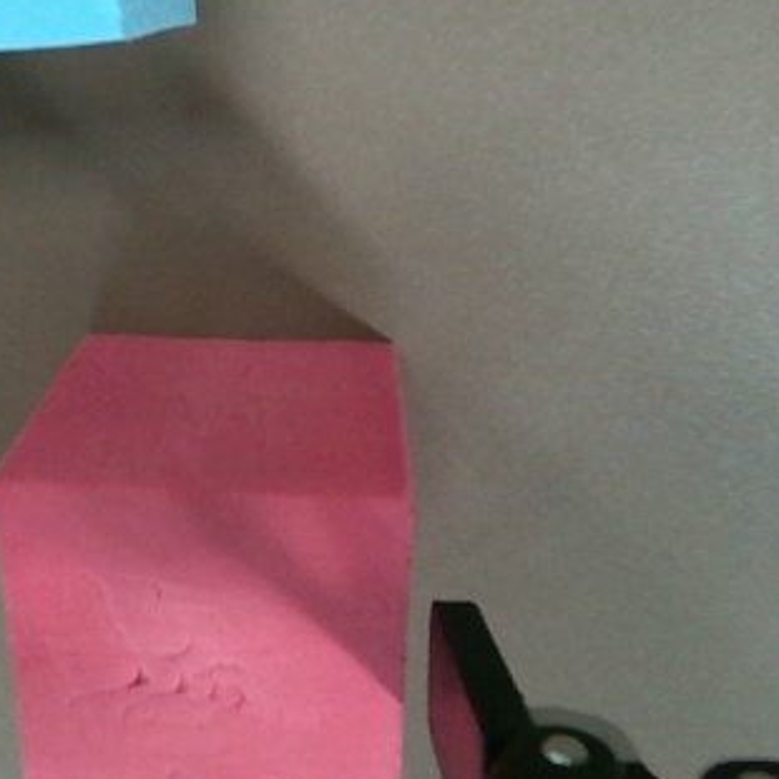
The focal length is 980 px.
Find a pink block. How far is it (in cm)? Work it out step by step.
Position in the image: (204, 498)
Edges: (1, 569), (408, 581)
Apparent span = sqrt((408 - 1)^2 + (581 - 569)^2) = 407 px
Real span: about 6.1 cm
Depth = focal length * real span / apparent span = 980 * 6.1 / 407 = 14.7 cm
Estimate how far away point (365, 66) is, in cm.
17.6
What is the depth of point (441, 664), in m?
0.146
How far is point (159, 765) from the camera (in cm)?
15.7
